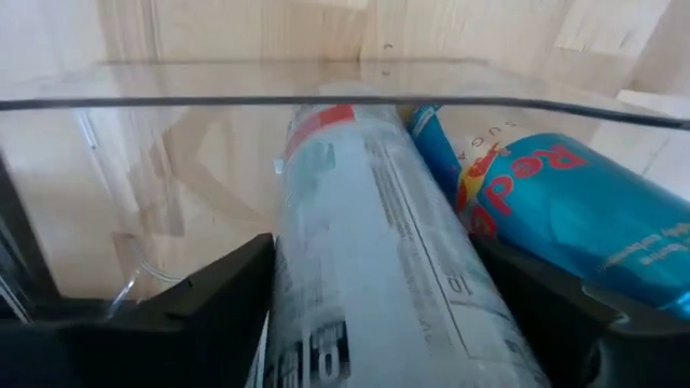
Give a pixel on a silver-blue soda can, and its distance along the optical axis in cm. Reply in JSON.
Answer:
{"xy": [372, 226], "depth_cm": 8.3}

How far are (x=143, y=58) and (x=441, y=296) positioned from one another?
0.570 ft

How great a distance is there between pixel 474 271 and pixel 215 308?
5.6 centimetres

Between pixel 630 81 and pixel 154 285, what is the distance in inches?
12.66

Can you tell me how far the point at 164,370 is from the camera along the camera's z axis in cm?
5.2

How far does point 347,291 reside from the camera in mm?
70

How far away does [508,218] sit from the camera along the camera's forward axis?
100 millimetres

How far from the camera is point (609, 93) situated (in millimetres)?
191

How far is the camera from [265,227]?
0.227 metres

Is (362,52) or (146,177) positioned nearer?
(362,52)

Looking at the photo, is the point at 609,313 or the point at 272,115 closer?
the point at 609,313

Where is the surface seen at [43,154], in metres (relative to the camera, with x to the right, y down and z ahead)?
(-0.163, -0.022, 0.191)

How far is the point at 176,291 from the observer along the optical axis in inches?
2.77

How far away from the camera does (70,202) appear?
0.208 m

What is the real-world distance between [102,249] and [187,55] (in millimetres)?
146

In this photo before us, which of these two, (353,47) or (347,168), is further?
(353,47)

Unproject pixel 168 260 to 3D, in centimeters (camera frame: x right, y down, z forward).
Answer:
(-11.6, 4.5, 23.7)

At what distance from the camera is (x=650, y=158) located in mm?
215
